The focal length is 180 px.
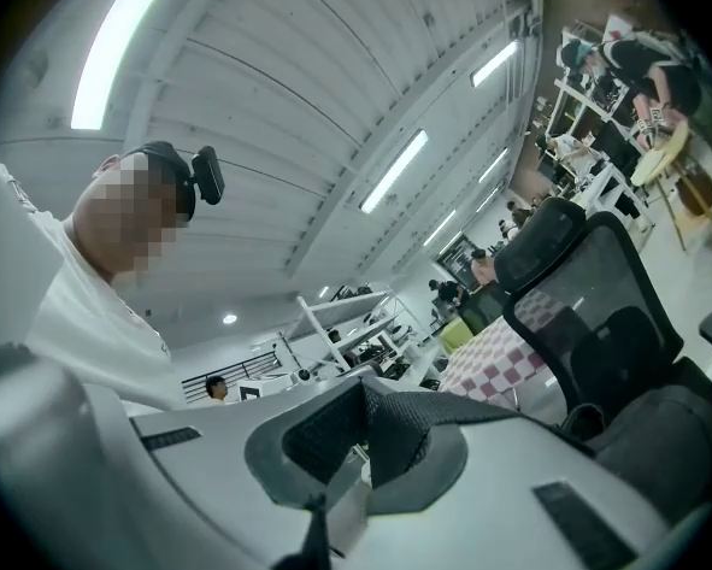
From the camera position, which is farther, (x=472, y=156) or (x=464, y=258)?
(x=464, y=258)

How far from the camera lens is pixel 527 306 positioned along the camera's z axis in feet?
1.672

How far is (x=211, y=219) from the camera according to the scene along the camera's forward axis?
4.686 ft

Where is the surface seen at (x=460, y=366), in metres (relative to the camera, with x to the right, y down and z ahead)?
(0.653, 0.513, 0.990)

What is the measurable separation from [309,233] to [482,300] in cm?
214.9

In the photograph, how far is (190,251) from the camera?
58.68 inches

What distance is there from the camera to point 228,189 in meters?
1.342

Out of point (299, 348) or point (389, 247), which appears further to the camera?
point (299, 348)

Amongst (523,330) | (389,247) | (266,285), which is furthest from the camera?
(389,247)

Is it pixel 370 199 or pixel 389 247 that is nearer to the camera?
pixel 370 199

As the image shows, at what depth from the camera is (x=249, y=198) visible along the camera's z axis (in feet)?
5.065

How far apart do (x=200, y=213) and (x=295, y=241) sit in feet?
4.028

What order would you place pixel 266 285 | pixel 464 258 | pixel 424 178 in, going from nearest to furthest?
pixel 266 285 < pixel 424 178 < pixel 464 258

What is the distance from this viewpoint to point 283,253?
7.926ft

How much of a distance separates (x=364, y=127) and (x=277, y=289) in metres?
2.355

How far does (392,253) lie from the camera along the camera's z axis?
4.407m

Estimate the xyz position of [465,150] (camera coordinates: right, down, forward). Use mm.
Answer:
(2077, -2594, 2711)

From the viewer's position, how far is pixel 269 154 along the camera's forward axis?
1338 millimetres

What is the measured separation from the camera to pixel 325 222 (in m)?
2.169

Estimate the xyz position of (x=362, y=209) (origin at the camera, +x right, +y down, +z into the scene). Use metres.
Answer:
(0.071, -0.935, 2.158)

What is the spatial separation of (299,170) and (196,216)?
1073mm

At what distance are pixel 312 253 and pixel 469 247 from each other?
4.636 meters

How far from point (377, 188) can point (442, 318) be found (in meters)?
4.843
